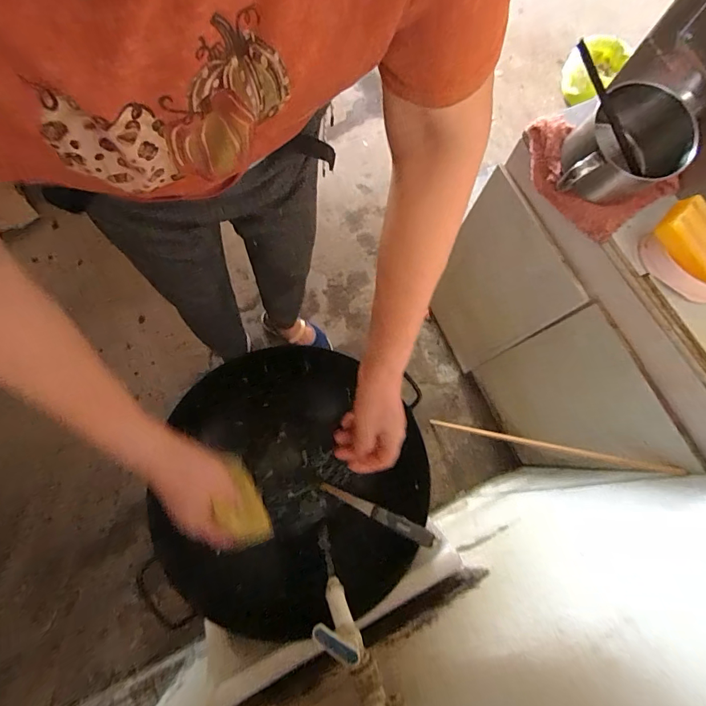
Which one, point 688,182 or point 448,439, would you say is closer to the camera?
point 688,182

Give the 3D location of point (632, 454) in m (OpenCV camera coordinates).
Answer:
(0.525, 0.188, 0.788)

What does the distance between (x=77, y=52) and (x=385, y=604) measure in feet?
2.410

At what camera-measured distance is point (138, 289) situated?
1.377 meters

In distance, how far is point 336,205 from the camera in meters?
1.467

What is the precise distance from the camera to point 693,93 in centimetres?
57.5

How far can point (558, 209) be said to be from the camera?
0.688m

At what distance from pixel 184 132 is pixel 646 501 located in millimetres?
863

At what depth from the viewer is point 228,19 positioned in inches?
8.04

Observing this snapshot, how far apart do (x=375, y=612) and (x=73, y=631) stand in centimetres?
98.8

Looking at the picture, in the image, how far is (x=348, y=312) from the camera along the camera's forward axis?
1.350 meters

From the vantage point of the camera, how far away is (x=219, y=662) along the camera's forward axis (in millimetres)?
625

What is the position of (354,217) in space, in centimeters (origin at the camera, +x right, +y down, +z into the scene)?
(0.2, -50.5, 146.2)

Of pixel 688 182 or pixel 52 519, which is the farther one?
pixel 52 519

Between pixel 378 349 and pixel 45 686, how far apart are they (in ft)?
4.442

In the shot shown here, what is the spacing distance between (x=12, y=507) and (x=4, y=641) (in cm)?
34.8

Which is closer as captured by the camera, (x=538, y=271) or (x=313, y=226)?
(x=313, y=226)

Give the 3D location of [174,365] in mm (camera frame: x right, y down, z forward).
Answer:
(-594, 39, 1305)

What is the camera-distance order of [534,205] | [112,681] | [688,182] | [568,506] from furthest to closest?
1. [112,681]
2. [568,506]
3. [534,205]
4. [688,182]

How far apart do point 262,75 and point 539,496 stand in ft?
3.114

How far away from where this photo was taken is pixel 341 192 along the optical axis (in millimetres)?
1486

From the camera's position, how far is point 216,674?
2.021 ft

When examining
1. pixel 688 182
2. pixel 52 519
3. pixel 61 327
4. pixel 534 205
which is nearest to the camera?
pixel 61 327
